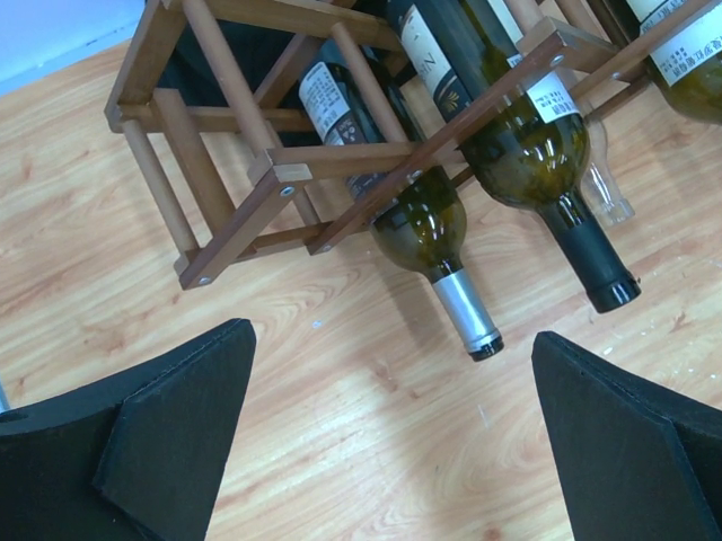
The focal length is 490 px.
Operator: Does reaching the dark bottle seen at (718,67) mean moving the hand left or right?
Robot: right
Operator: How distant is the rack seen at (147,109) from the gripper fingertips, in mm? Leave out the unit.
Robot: 257
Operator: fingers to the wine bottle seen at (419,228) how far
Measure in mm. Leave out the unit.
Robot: 219
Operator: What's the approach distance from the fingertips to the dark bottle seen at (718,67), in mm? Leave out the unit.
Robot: 214
